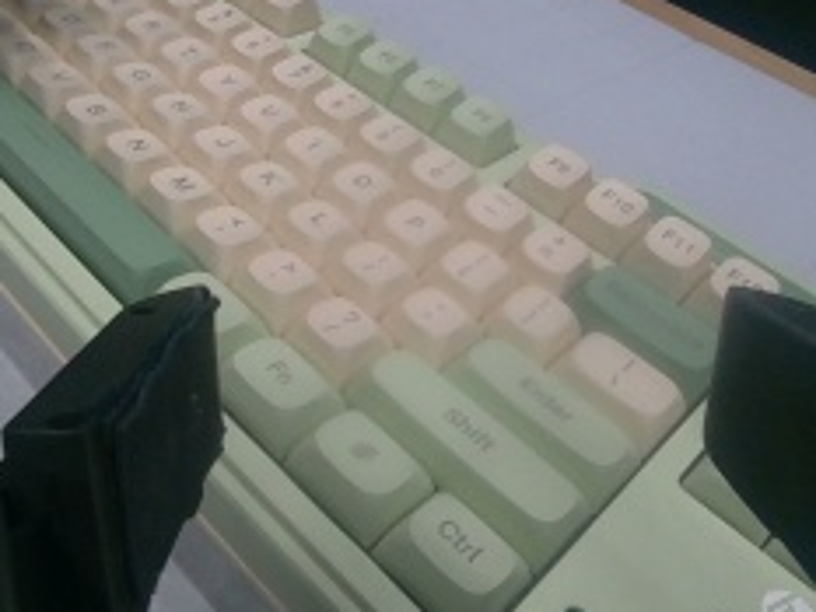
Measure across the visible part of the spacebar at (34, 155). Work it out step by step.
True span: about 1.7 cm
Edges: (9, 181), (58, 131)
Span in pixels = sqrt((58 - 9)^2 + (181 - 131)^2) = 70 px
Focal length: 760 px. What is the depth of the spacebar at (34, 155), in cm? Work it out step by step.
Depth = focal length * true span / span in pixels = 760 * 1.7 / 70 = 18.5 cm
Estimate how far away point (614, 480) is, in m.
0.14
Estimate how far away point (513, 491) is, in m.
0.14
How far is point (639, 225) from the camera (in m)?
0.19
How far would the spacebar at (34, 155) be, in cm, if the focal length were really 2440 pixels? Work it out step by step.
Depth = focal length * true span / span in pixels = 2440 * 1.7 / 70 = 59.3 cm
